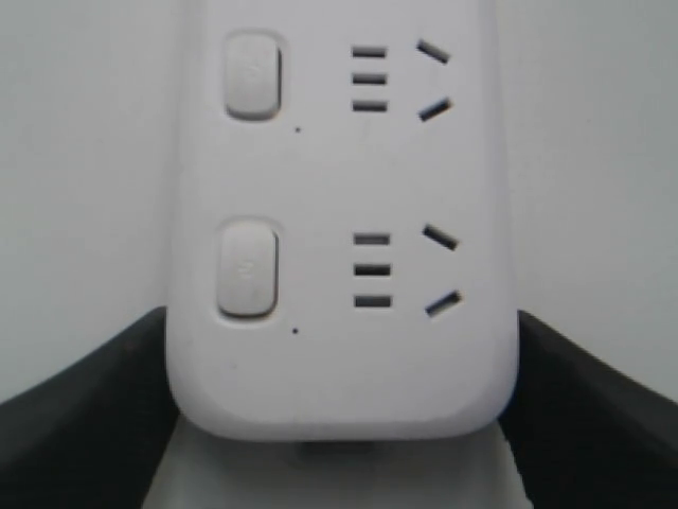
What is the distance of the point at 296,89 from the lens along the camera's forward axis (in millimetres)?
104

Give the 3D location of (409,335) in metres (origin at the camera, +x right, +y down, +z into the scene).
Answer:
(0.013, 0.019, 0.093)

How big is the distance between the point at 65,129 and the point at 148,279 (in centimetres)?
4.4

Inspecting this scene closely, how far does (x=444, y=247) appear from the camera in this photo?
9.8 cm

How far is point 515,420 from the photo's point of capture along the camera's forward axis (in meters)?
0.092

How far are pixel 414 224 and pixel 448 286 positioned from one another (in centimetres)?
1.3

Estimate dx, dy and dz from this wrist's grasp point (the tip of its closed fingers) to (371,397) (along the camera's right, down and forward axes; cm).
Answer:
(0.4, -0.3, -3.0)

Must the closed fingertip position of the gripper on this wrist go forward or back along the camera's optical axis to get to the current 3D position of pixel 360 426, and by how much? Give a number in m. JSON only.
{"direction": "back", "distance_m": 0.030}

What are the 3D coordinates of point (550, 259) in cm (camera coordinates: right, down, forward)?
(5.5, 0.7, 13.5)

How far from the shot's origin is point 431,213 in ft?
0.325

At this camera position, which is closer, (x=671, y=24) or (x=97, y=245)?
(x=97, y=245)

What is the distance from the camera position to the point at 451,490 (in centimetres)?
12.1

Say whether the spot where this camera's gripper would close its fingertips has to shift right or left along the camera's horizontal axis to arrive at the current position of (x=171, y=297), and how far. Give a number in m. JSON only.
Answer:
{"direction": "left", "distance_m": 0.032}

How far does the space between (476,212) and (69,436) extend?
0.246 feet

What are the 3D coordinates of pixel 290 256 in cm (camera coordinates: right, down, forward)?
(-0.8, 0.5, 9.5)

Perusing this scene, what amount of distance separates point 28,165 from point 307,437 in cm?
9.6

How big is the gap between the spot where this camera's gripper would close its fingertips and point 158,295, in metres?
0.048

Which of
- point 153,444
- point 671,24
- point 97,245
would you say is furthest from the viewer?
point 671,24

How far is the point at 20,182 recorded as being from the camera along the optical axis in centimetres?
12.8

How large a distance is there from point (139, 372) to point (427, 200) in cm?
6.0

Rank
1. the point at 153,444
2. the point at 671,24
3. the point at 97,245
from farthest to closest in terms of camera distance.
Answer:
the point at 671,24 > the point at 97,245 > the point at 153,444

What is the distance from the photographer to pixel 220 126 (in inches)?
3.98

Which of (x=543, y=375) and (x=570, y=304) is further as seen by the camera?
(x=570, y=304)

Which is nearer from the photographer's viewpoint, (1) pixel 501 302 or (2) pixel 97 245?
(1) pixel 501 302

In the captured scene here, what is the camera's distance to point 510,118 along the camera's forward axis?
0.142 m

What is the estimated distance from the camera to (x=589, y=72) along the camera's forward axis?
14.6 centimetres
